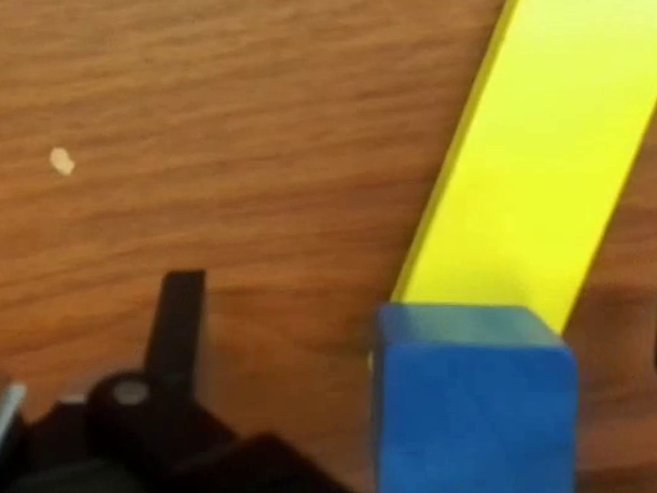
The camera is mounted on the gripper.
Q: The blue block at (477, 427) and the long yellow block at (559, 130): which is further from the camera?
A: The long yellow block.
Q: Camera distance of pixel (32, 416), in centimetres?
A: Roughly 20 centimetres.
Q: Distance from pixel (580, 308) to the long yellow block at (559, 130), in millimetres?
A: Roughly 39 millimetres.
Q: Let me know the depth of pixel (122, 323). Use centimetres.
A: Roughly 19 centimetres.
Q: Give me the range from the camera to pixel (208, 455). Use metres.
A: Roughly 0.10 metres.
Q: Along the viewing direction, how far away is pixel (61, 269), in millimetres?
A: Roughly 191 millimetres.
